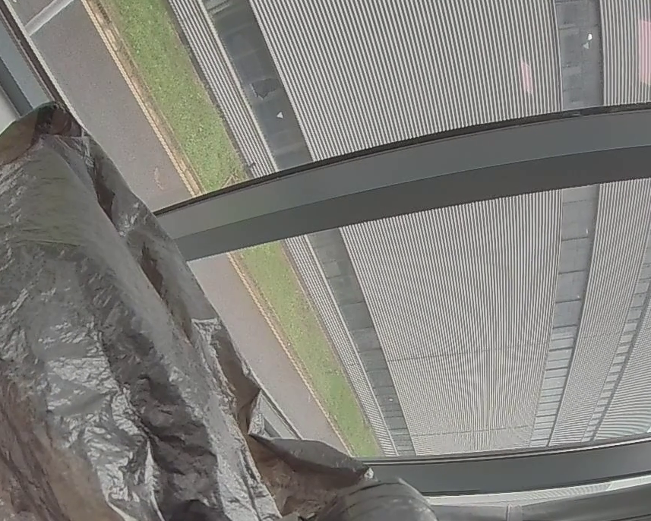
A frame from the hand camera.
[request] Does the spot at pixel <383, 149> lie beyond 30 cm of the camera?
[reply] yep
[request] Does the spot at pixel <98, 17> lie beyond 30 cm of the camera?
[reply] yep
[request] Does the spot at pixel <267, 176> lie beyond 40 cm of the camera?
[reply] yep
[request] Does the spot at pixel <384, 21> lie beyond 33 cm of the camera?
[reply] yep
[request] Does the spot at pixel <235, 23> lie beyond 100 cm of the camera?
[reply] nope
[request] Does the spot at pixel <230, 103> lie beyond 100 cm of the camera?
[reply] nope
